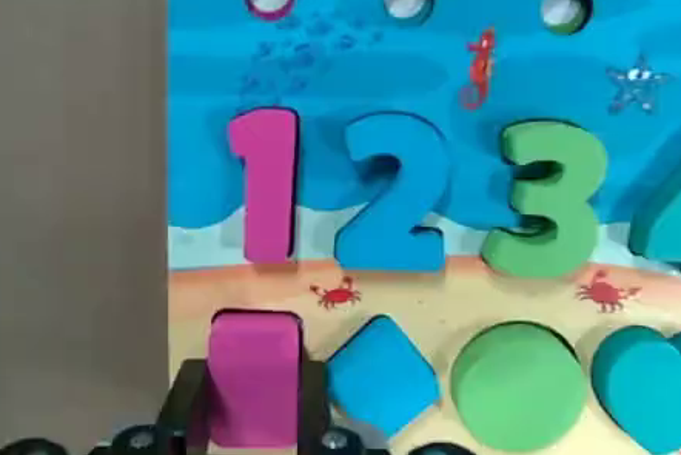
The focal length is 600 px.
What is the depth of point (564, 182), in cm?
13.9
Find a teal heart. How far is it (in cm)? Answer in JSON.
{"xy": [674, 389], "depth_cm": 15.1}
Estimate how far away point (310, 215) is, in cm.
14.9
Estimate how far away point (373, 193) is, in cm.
14.7
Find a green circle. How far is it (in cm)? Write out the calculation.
Pixel: (516, 378)
Edge pixels: (488, 328), (546, 444)
Size in the image = √((546 - 488)² + (444 - 328)²) = 130 px
Actual size ≈ 3.5 cm
Distance = focal length × actual size / size in the image = 600 × 3.5 / 130 = 16.2 cm
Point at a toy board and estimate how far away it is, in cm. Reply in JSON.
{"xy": [475, 50], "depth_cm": 14.0}
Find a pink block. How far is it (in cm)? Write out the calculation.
Pixel: (256, 344)
Edge pixels: (254, 310), (254, 448)
Size in the image = 448 - 310 = 138 px
Actual size ≈ 3.4 cm
Distance = focal length × actual size / size in the image = 600 × 3.4 / 138 = 14.8 cm
